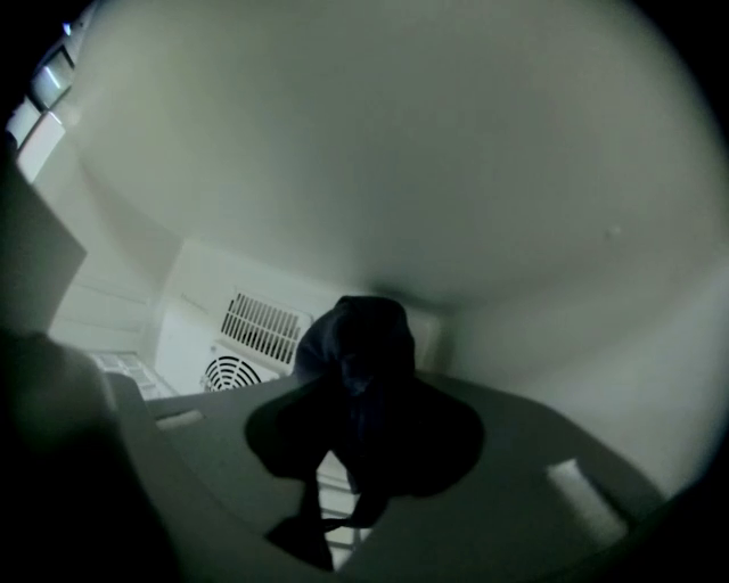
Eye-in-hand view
Distance between the spot at [270, 318] and the spot at [221, 302] please
In centimeters, please. A rough figure will do.
7 cm
Which is nearer in depth, the round fan vent located at [230, 372] or the spot at [221, 302]?
(A) the spot at [221, 302]
(B) the round fan vent located at [230, 372]
(B)
What's the distance from my viewpoint to the spot at [295, 305]?
(A) 16 cm
(B) 6 cm
(C) 3 cm
(D) 9 cm
(A)
What's the camera depth reading for the spot at [221, 285]?
(A) 16 cm
(B) 9 cm
(A)
What distance separates the spot at [226, 362] from the camera?
(A) 4 cm
(B) 13 cm
(C) 7 cm
(B)
